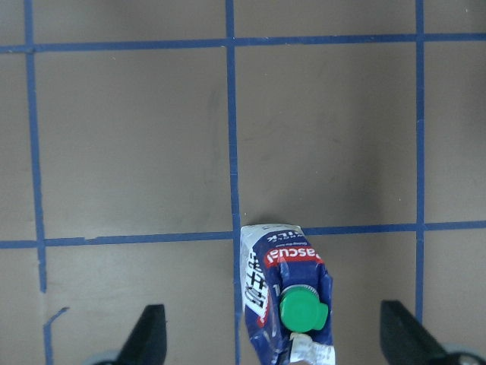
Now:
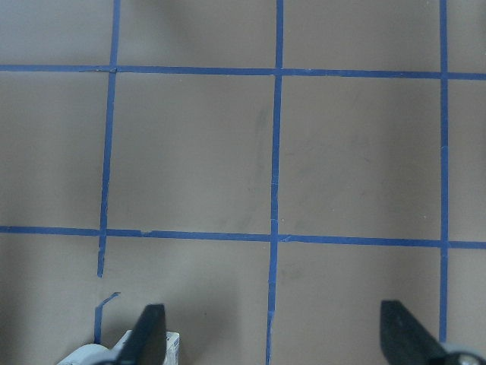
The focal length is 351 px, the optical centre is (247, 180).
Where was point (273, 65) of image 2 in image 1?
[224, 34]
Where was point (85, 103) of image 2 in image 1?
[0, 92]
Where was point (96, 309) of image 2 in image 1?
[44, 327]
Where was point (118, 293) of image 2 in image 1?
[67, 309]
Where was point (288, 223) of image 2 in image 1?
[252, 217]
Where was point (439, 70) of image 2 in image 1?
[414, 31]
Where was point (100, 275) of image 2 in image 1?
[44, 291]
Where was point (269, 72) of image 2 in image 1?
[219, 43]
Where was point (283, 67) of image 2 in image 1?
[235, 36]
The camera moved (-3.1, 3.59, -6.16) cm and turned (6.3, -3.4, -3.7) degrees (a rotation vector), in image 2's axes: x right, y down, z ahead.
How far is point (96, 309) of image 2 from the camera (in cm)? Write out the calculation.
Match in image 1: (44, 327)
Lens distortion: small
Without the rotation = (44, 327) rotated by (-6.3, 3.4, 3.7) degrees = (51, 355)
Disparity in y = 355 - 309 = 46 px
Pixels from centre = 355 - 180 = 175 px
Depth = (focal length * move down - pixels from centre * move ahead) / disparity = (351 * 3.59 - 175 * (-6.16)) / 46 = (1260.09 - (-1078)) / 46 = 2338.09 / 46 = 50.8 cm
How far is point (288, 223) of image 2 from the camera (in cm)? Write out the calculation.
Match in image 1: (252, 217)
Lens distortion: small
Without the rotation = (252, 217) rotated by (-6.3, 3.4, 3.7) degrees = (269, 258)
Disparity in y = 258 - 223 = 35 px
Pixels from centre = 258 - 180 = 78 px
Depth = (focal length * move down - pixels from centre * move ahead) / disparity = (351 * 3.59 - 78 * (-6.16)) / 35 = (1260.09 - (-480.48)) / 35 = 1740.57 / 35 = 49.7 cm
